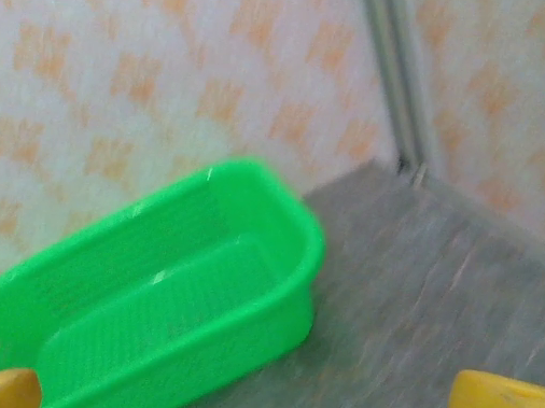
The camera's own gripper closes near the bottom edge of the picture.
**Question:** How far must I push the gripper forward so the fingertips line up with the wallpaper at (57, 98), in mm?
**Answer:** 385 millimetres

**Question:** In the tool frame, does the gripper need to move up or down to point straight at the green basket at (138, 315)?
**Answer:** Down

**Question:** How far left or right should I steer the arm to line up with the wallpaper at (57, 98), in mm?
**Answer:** Left by 195 millimetres

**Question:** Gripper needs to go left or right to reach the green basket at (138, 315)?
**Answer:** Left

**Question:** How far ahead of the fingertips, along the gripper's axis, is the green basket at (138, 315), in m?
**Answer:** 0.327 metres

